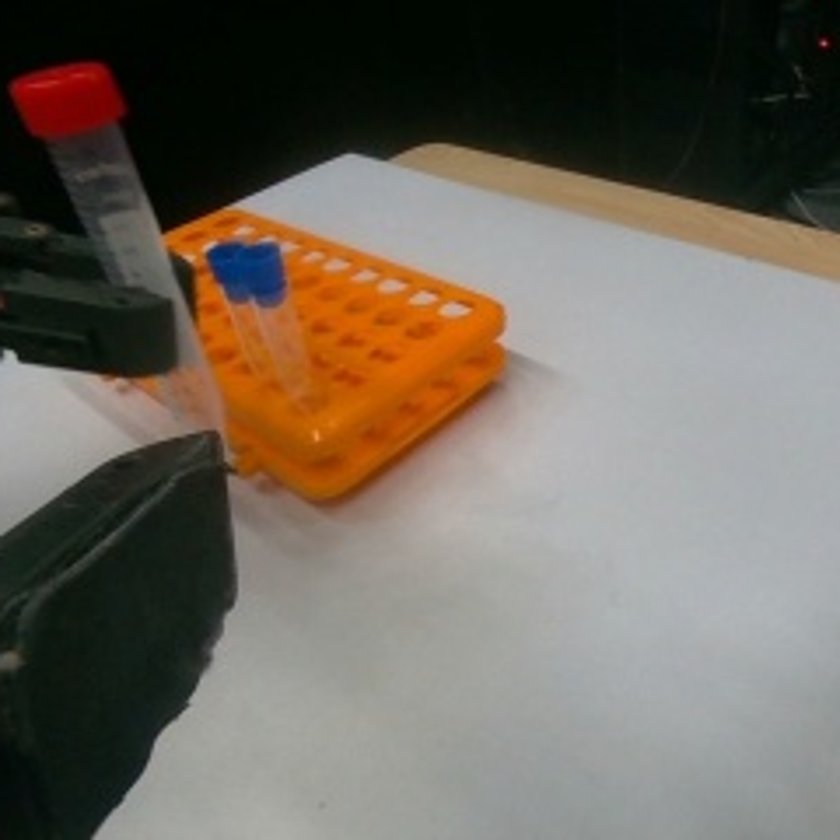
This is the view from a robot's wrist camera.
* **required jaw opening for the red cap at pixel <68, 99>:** 0.5 inches
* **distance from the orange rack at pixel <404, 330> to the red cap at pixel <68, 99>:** 7.7 inches
